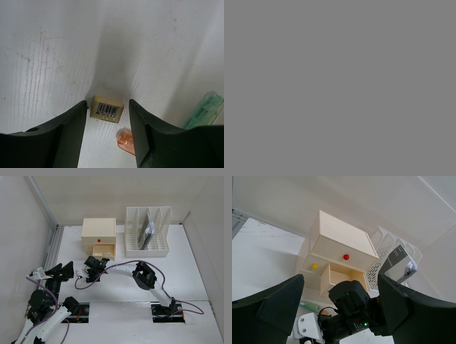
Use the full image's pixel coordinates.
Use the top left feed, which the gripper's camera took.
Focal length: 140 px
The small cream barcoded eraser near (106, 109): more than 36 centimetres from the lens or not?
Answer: no
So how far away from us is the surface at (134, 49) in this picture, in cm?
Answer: 13.8
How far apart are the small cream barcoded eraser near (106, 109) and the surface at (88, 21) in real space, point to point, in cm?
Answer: 8.8
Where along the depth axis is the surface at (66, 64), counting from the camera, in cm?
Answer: 13.6
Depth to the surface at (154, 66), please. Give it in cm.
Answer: 14.6
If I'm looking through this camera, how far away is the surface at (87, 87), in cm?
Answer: 14.5
